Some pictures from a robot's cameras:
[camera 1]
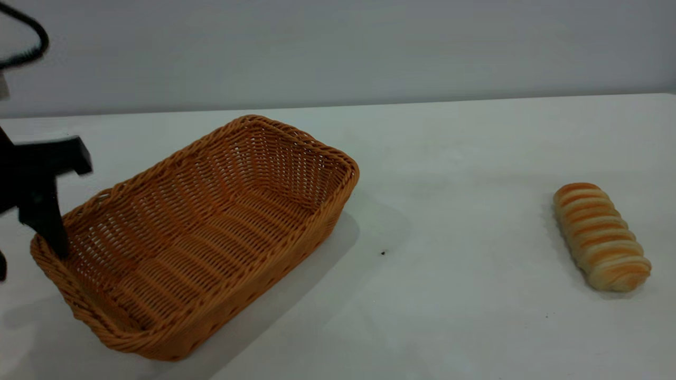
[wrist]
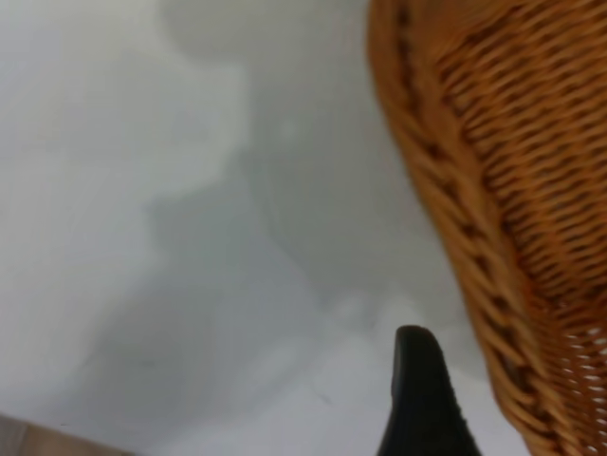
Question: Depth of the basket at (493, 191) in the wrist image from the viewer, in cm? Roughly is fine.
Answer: 24

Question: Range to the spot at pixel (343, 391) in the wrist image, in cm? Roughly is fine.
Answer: 27

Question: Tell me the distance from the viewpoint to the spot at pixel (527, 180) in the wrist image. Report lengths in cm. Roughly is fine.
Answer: 24

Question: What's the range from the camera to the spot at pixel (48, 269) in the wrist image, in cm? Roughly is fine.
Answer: 25

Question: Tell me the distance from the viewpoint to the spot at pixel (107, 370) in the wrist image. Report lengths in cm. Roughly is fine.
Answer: 26

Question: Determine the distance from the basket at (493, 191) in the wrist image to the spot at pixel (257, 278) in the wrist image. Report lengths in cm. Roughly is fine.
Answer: 11

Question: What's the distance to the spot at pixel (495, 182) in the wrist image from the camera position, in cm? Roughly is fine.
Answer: 24

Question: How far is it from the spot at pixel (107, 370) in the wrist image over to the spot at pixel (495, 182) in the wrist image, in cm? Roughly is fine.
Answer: 19

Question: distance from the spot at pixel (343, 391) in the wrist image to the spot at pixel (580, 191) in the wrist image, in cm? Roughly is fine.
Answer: 14

